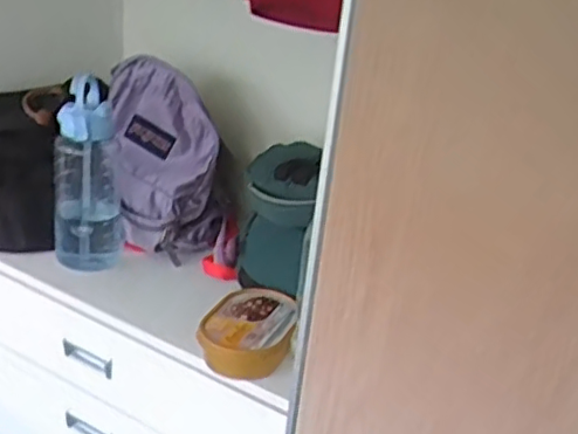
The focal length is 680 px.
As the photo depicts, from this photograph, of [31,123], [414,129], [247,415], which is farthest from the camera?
[31,123]

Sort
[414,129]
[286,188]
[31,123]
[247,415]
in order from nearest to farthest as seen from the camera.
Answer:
[414,129] < [247,415] < [286,188] < [31,123]

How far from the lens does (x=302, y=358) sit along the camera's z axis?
33.44 inches

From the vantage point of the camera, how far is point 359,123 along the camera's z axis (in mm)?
699

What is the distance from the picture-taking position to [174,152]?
1263mm

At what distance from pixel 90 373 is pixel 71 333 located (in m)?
0.073

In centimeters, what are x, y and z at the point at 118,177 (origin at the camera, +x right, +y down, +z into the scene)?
(-29.8, -6.9, 120.8)

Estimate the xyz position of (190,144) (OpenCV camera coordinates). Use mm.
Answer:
(-181, -133, 1263)

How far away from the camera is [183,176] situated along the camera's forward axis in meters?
1.252

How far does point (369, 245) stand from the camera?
0.734 metres

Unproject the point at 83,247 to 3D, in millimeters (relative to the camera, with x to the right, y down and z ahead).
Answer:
(-359, 54, 1205)

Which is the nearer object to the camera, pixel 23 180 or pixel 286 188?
pixel 286 188

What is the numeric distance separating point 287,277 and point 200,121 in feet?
1.137

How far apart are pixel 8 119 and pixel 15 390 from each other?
1.631 ft

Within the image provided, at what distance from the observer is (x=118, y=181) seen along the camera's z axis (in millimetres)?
1206

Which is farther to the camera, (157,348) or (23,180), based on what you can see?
(23,180)

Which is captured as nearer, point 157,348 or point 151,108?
point 157,348

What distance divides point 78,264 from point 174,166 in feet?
0.801

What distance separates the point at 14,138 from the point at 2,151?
0.033 m

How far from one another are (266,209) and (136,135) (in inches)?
13.08

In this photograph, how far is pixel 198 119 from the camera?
49.31 inches

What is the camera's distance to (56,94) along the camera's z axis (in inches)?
48.90

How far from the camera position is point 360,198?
731 mm
